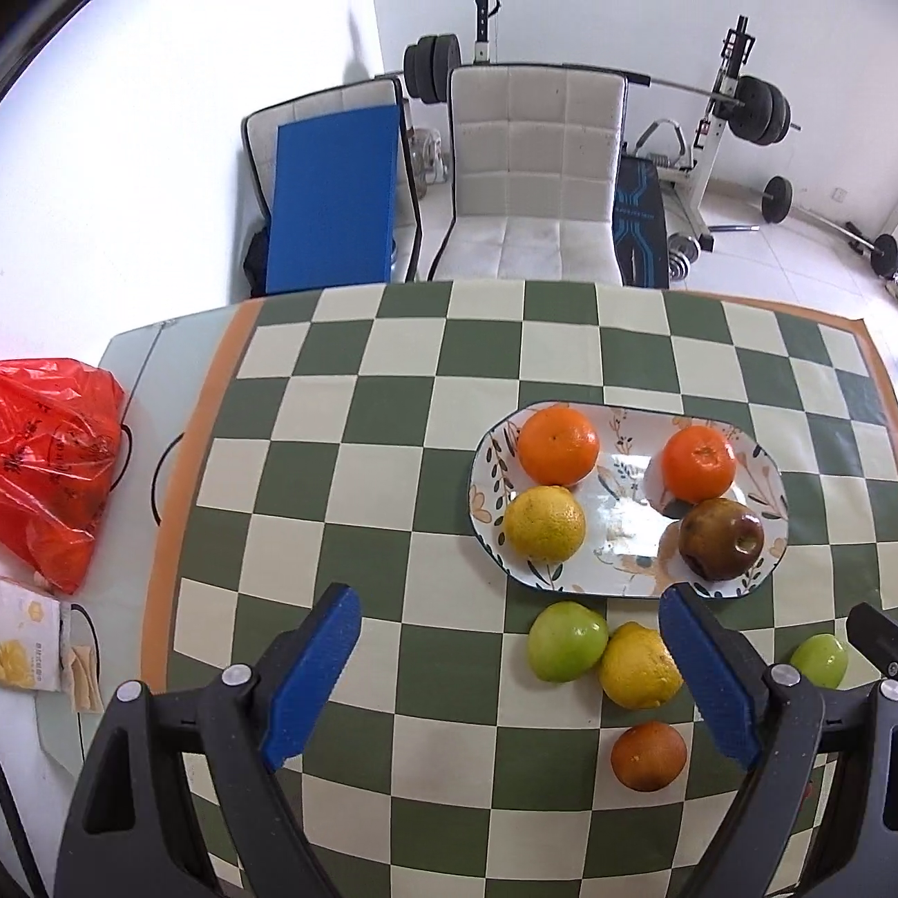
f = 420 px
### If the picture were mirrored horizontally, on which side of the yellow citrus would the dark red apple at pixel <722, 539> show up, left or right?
left

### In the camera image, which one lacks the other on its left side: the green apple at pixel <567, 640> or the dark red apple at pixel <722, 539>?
the green apple

